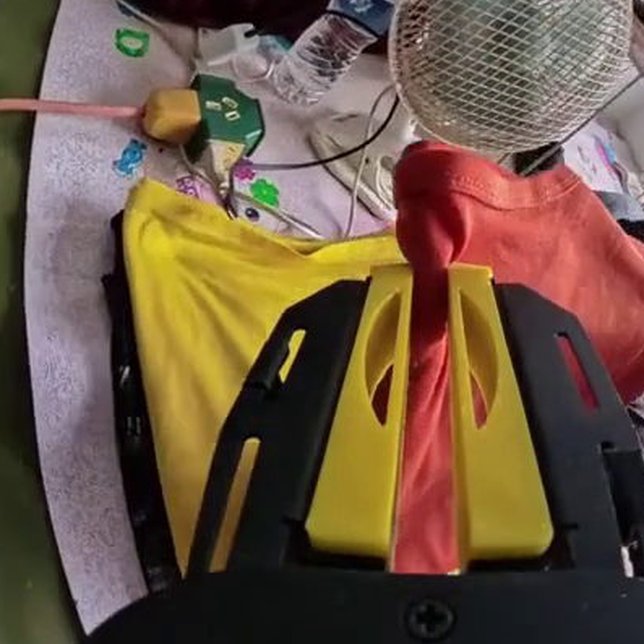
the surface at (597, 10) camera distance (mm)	317
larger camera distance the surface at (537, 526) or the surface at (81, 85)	surface at (81, 85)
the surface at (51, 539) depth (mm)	255
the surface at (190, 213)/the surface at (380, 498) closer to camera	surface at (380, 498)
